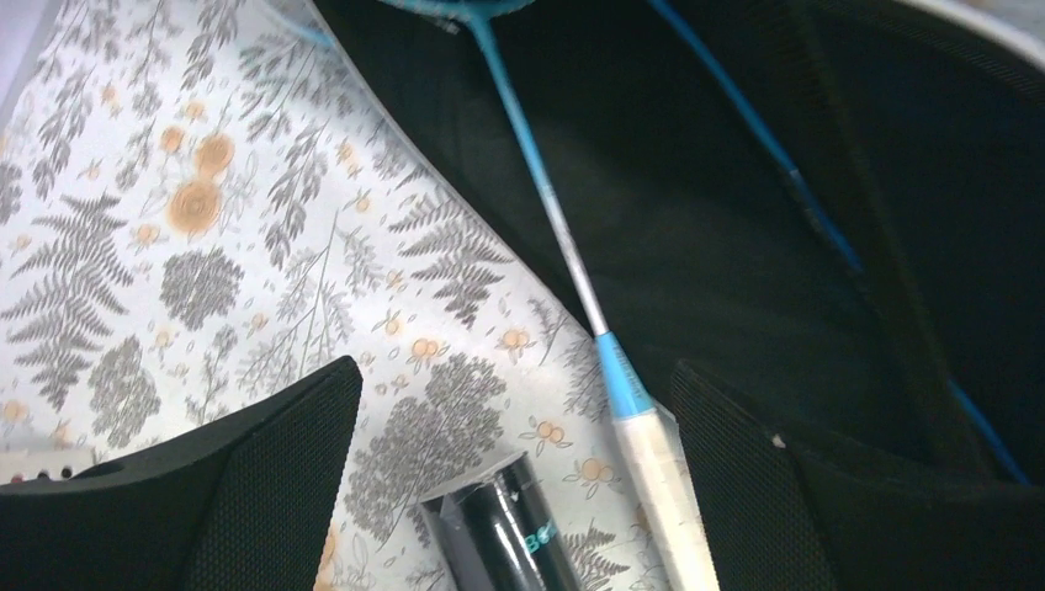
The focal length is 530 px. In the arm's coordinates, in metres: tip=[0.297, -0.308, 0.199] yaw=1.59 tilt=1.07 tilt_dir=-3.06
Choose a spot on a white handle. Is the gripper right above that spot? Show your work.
White handle: pixel (654, 464)
Going straight down, the gripper lands at: (552, 390)
Gap right in the image ≈ 0.058 m
Gap up in the image ≈ -0.042 m
Image right, in the arm's axes = (cos(yaw), sin(yaw)) = (cos(1.59), sin(1.59)) = (-0.019, 1.000)
Image up, in the arm's axes = (-sin(yaw), cos(yaw)) = (-1.000, -0.019)
Move = gap right × image right + gap up × image up = 0.058 × (-0.019, 1.000) + (-0.042) × (-1.000, -0.019) = (0.041, 0.059) m
Goal = tip + move = (0.297, -0.308) + (0.041, 0.059) = (0.338, -0.249) m
Distance to move = √(0.041² + 0.059²) = 0.072 m
Lined up (within 0.02 m)? 0.072 ≥ 0.02, so no
